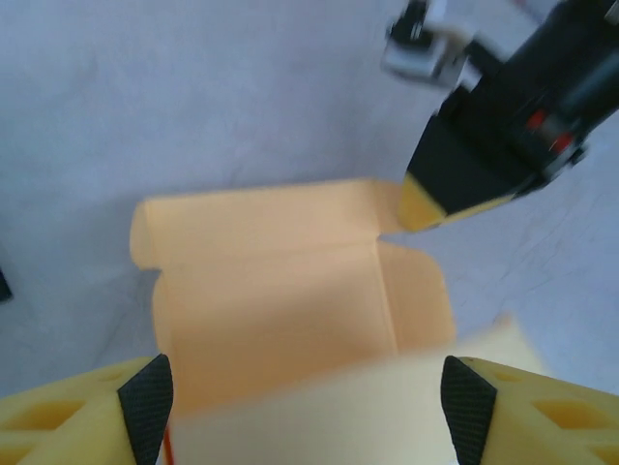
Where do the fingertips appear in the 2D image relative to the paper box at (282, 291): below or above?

below

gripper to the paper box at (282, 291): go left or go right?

left

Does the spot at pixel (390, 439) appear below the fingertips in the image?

yes

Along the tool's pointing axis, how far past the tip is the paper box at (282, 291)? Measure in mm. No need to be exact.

about 134 mm

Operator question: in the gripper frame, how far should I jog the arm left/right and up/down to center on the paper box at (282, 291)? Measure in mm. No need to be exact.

14 mm to the left; 67 mm down

